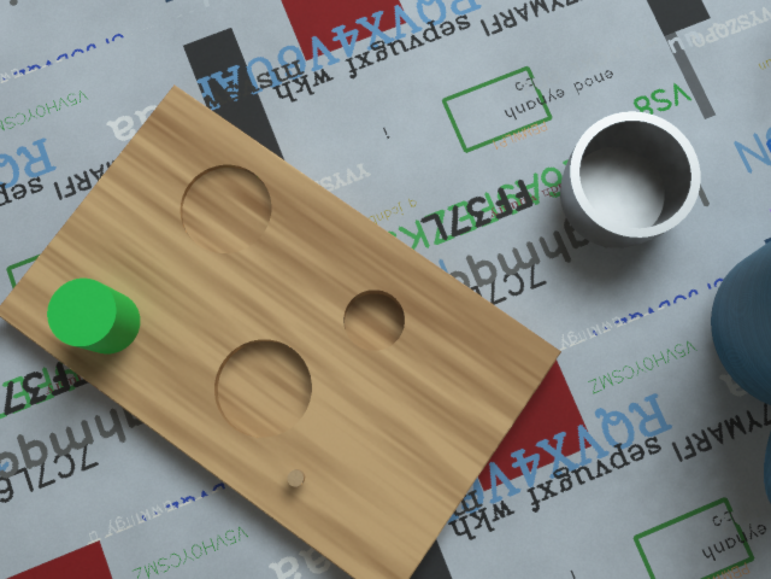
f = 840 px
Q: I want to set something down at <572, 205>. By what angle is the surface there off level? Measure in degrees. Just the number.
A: 88
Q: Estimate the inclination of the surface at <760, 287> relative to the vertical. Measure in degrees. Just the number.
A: 3
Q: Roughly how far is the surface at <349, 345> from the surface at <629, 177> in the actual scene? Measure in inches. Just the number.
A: 5.2
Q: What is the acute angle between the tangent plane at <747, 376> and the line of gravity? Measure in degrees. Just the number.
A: 4
